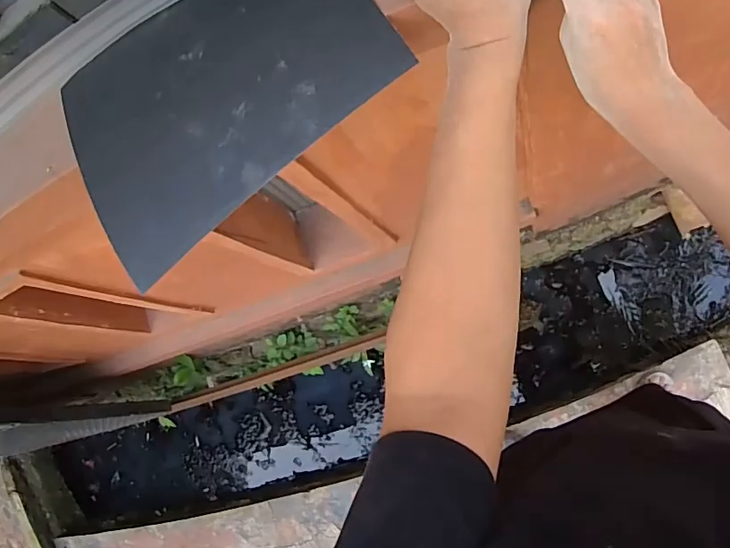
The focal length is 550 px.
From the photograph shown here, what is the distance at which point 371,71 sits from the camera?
364 mm

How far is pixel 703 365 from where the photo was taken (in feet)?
4.17

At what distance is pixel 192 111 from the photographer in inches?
15.64

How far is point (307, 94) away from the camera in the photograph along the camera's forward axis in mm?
374

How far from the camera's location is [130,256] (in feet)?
1.37

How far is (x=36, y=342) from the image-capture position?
1.01 meters

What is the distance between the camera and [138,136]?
1.349 ft

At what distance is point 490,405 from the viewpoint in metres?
0.33

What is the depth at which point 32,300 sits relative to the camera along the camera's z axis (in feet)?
2.73
